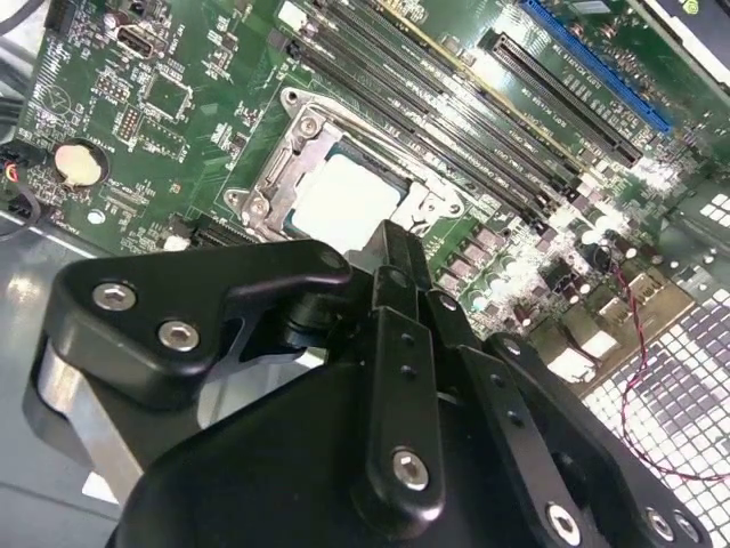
1. Range to the cpu at 342,201? No need to be exact. Reply in plain English.
Its depth is about 219 millimetres.
2. What distance is the spot at 278,182 from the camera at? No need to be exact. Reply in plain English.
Close to 215 millimetres.
3. Camera distance of the spot at 416,391? No need to be exact. Reply in plain English.
The camera is 79 millimetres from the spot at 416,391.
4. How much farther off is the spot at 496,271 than the spot at 112,265? No need to be exact. Reply in plain English.
Around 172 millimetres, I think.
5. In this image, is the spot at 616,438 over 200 millimetres away from the camera? Return a boolean.
False
6. Depth check: which is nearer the camera, the spot at 516,430 or the spot at 510,335? Reply in plain English.
The spot at 516,430 is nearer.
7. How far apart, point to point, are the spot at 416,391 and the cpu at 342,201? No need to be exact. Reply in plain English.
That's roughly 151 millimetres.
